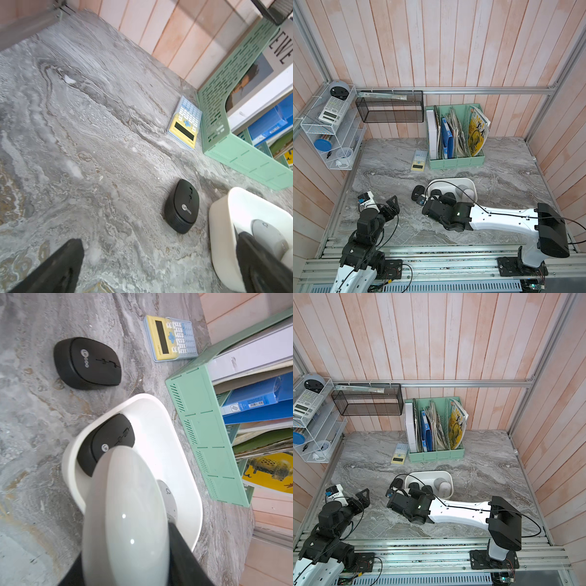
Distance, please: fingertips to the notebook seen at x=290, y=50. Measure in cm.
39.4cm
